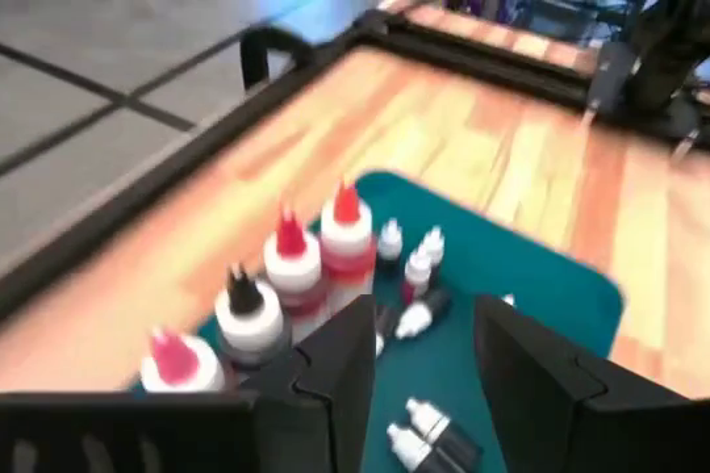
Measure the gap from the fingertips to the white cap at (391, 242). Answer in centimeters. Number only. Answer: 18.6
Find the left/right offset of the small bottle at (441, 431) relative to the tips of the gripper. Answer in centimeters. Answer: 1.8 to the right
Check the wrist cam and decide if the hand goes up or down to aim at the small bottle at (441, 431). Answer: down
How much more forward travel do the fingers need to be level with the small bottle at (441, 431)? Answer in centimeters. Number only. Answer: 8.9
